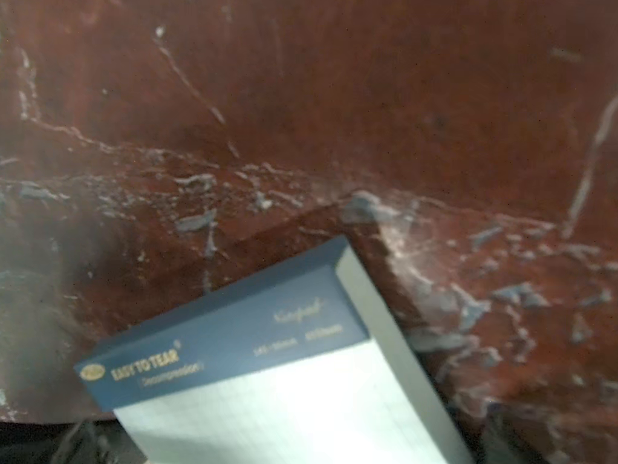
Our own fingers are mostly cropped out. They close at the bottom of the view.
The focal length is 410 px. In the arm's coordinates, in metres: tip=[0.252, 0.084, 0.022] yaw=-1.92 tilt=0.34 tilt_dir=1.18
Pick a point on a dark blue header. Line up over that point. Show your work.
Dark blue header: pixel (280, 317)
Spot straight below the gripper: (289, 436)
Gap right in the image: about -0.002 m
Gap up in the image: about 0.033 m
Image right, in the arm's axes = (cos(yaw), sin(yaw)) = (cos(-1.92), sin(-1.92)) = (-0.342, -0.940)
Image up, in the arm's axes = (-sin(yaw), cos(yaw)) = (0.940, -0.342)
Move = gap right * image right + gap up * image up = -0.002 * (-0.342, -0.940) + 0.033 * (0.940, -0.342) = (0.032, -0.009) m
Target = tip + move = (0.252, 0.084) + (0.032, -0.009) = (0.284, 0.075) m
Distance to move = sqrt(0.032^2 + (-0.009)^2) = 0.033 m
Already lined up (within 0.02 m)? 0.033 >= 0.02, so no
